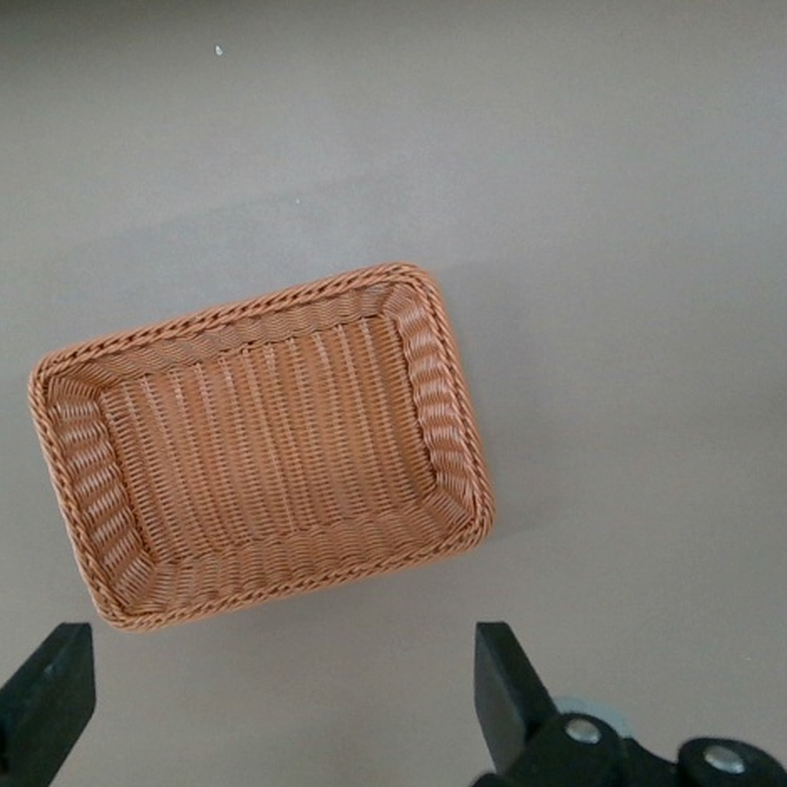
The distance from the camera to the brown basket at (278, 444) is 580 millimetres.
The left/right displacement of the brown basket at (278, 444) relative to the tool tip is 33 millimetres to the left.
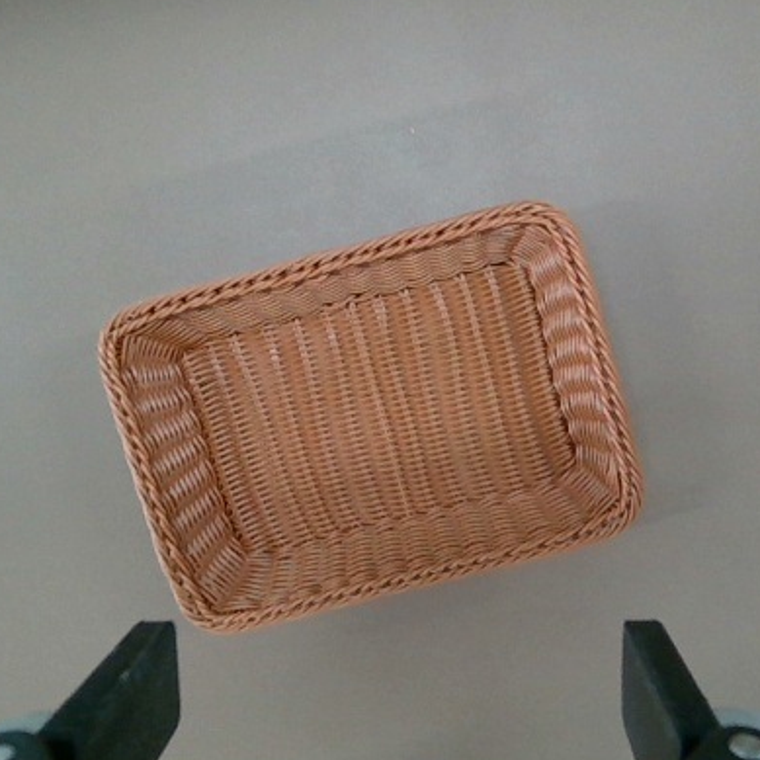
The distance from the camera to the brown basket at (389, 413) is 580 millimetres.
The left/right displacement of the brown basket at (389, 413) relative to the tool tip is 36 millimetres to the left.
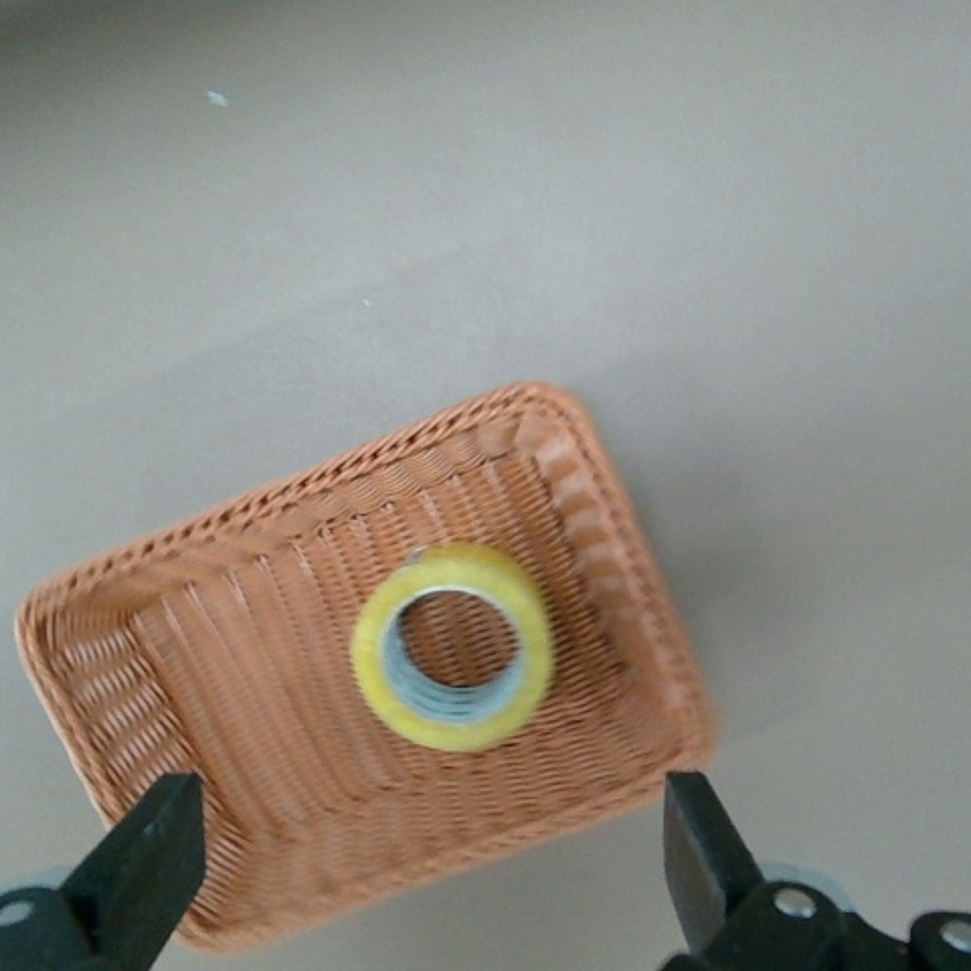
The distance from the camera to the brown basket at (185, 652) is 488 millimetres.
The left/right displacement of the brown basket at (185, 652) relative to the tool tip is 178 millimetres to the left.
